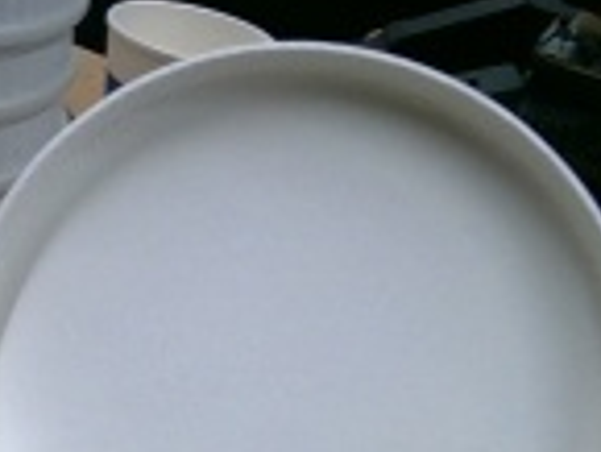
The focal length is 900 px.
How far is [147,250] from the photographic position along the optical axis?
0.08 meters

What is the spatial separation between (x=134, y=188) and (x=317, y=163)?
0.66 inches

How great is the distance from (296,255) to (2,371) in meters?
0.03

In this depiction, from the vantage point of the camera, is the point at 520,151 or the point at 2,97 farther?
the point at 2,97

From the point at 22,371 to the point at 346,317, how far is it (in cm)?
2.9

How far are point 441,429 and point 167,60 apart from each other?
13.03 inches

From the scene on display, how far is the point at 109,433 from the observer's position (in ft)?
0.25

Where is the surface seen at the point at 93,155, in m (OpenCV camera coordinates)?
(-0.019, -0.006, 0.080)

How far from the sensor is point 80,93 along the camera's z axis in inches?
21.38

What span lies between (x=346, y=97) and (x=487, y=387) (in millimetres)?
29

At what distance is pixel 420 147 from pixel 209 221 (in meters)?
0.02

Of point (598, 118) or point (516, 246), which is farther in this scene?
point (598, 118)

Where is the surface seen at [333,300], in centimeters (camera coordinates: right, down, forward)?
(0.3, 0.7, 8.2)

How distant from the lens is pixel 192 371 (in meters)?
0.08

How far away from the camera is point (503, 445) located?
79 mm

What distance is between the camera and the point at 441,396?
80mm

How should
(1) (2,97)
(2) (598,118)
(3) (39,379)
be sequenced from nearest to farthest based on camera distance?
(3) (39,379) < (1) (2,97) < (2) (598,118)

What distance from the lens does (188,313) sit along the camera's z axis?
3.16 inches

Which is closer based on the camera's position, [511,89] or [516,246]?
[516,246]

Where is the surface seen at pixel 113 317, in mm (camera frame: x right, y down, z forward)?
(-17, 8, 80)

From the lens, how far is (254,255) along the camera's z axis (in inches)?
3.22

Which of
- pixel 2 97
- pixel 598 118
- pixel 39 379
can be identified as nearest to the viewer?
pixel 39 379

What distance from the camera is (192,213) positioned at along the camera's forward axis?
0.270 ft
